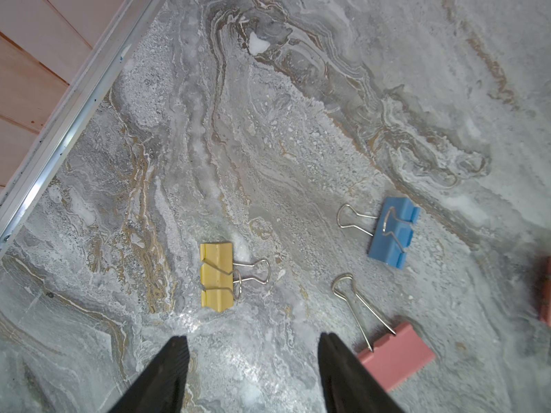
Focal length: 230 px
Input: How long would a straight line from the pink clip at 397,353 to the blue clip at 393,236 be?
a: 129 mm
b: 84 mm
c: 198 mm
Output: b
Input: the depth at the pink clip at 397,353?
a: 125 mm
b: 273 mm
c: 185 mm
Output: c
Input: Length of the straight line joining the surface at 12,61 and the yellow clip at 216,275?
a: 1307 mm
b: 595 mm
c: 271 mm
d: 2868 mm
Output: c
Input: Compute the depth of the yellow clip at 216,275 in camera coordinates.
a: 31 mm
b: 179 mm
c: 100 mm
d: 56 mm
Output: b
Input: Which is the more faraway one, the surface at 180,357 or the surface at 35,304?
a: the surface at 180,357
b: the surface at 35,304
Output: b
